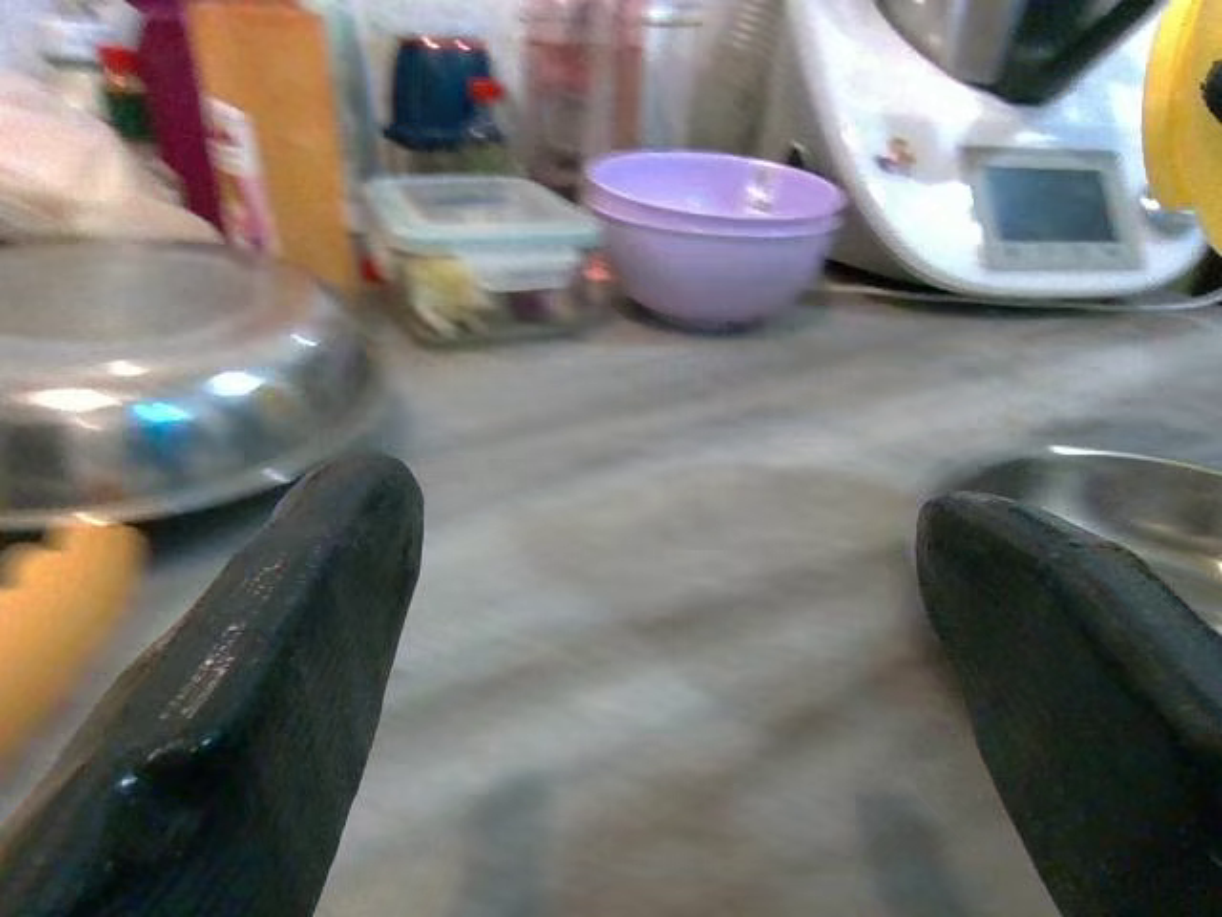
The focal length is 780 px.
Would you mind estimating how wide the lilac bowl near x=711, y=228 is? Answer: 12.0 centimeters wide.
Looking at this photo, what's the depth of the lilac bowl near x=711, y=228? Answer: Approximately 38.0 centimeters.
